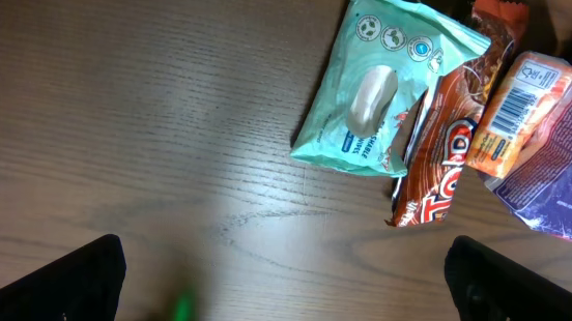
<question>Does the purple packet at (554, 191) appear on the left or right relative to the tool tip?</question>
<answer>right</answer>
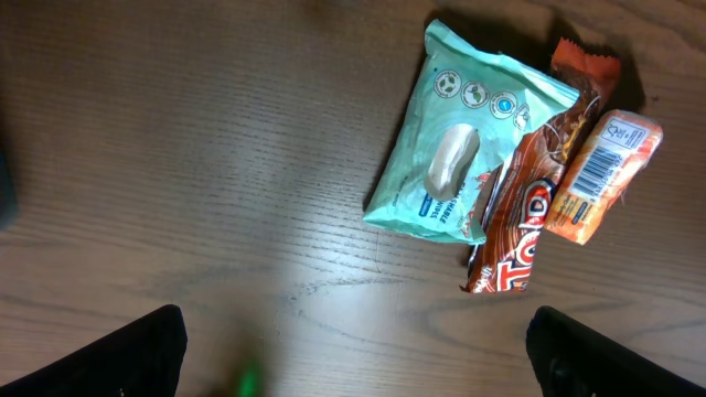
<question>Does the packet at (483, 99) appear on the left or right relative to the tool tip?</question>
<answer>right</answer>
